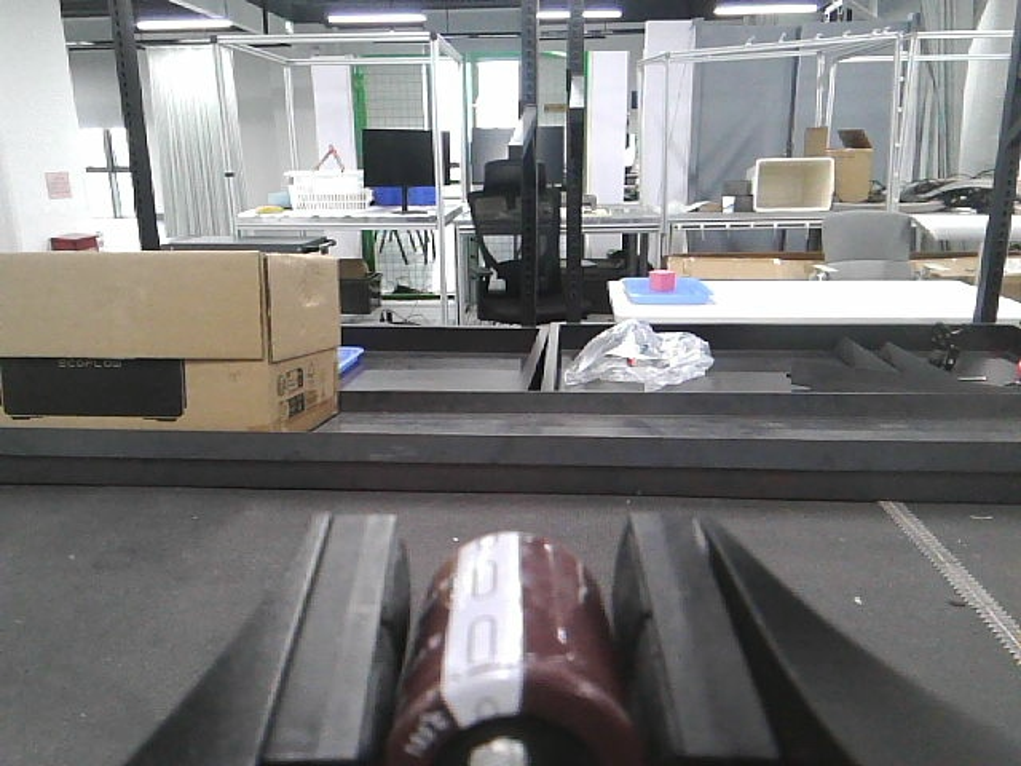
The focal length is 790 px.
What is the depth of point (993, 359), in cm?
164.7
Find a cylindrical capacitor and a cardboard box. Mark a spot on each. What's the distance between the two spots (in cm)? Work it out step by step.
Cylindrical capacitor: pixel (508, 685), depth ≈ 8.0 cm
Cardboard box: pixel (182, 342), depth ≈ 95.5 cm
Gap across the image ≈ 39.5 cm
Depth gap = 95.5 − 8.0 = 87.5 cm
Straight-line distance = √(gap across the image² + depth gap²) = √(39.5² + 87.5²) = 96.0 cm
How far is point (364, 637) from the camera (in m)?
0.083
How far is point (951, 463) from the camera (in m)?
0.890
